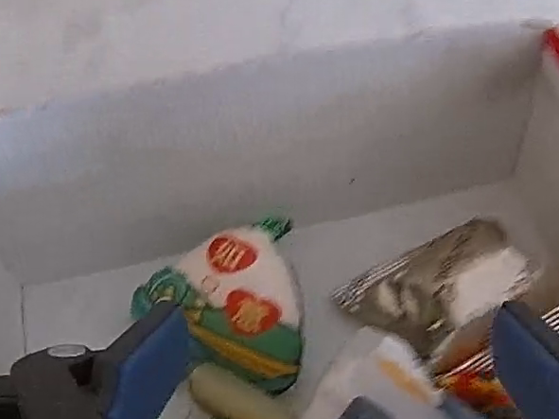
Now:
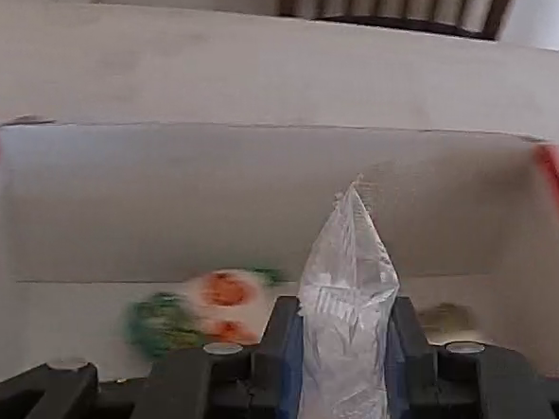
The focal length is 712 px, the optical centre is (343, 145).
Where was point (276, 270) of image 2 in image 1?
[285, 220]
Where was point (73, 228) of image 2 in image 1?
[57, 220]
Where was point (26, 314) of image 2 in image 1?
[31, 321]
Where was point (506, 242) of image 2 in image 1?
[528, 140]
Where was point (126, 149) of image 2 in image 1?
[90, 125]
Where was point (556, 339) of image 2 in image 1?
out of view
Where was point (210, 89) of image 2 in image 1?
[183, 35]
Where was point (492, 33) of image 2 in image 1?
out of view
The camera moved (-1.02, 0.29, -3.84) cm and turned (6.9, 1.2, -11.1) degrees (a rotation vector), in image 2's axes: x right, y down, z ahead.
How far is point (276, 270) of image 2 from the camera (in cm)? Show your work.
In image 1: (285, 220)
Lens distortion: small
Corrected for the turn = (285, 220) rotated by (-6.9, -1.2, 11.1) degrees = (247, 294)
Disparity in x = 247 - 276 = -29 px
Pixels from centre = 247 - 343 = -96 px
Depth = (focal length × move right - pixels from centre × move ahead) / disparity = (712 × (-1.02) - (-96) × (-3.84)) / (-29) = (-726.24 - 368.64) / (-29) = -1094.88 / (-29) = 37.8 cm
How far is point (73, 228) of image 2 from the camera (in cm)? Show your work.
In image 1: (57, 220)
Lens distortion: too large to triangulate
Estimated depth ≈ 34.2 cm
